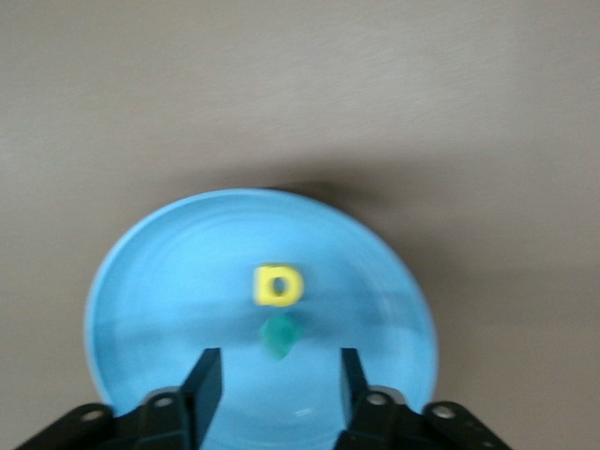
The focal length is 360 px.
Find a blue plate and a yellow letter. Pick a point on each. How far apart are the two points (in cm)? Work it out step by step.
Blue plate: at (173, 285), depth ~ 21.6 cm
Yellow letter: at (267, 274), depth ~ 20.3 cm
Difference across the image ~ 5.8 cm
Depth difference = 21.6 - 20.3 = 1.3 cm
Distance = sqrt(difference across the image**2 + depth difference**2) = sqrt(5.8**2 + 1.3**2) = 5.9 cm
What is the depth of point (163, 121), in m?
0.20
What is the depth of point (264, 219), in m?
0.20
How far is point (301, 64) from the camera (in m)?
0.19
